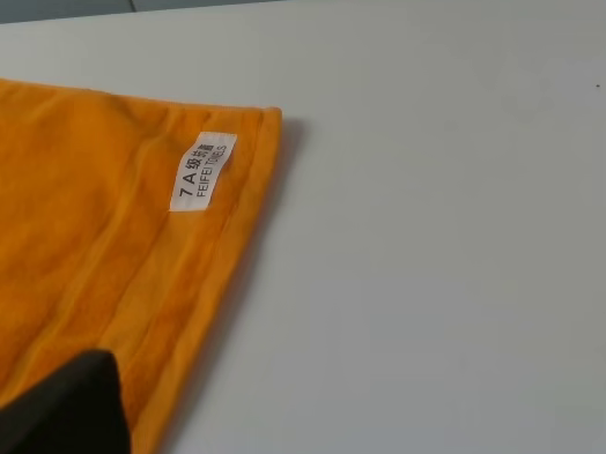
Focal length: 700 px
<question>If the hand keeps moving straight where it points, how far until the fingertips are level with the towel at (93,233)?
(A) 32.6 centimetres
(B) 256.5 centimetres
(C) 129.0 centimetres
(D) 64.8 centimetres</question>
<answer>A</answer>
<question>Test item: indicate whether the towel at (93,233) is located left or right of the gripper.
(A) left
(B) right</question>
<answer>A</answer>
